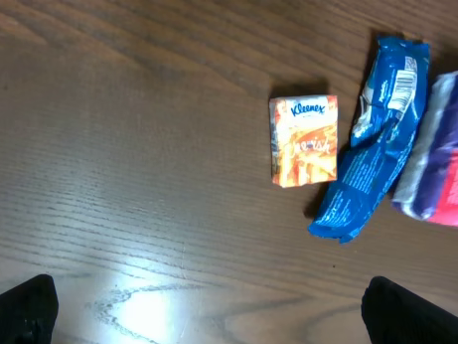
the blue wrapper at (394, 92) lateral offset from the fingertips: right: 156 mm
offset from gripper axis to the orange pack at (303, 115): right: 77 mm and up: 4 mm
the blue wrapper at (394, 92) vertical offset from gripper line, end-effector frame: up: 19 mm
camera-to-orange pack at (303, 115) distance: 259 mm
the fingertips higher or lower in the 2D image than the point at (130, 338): higher
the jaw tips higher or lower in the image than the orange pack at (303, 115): lower
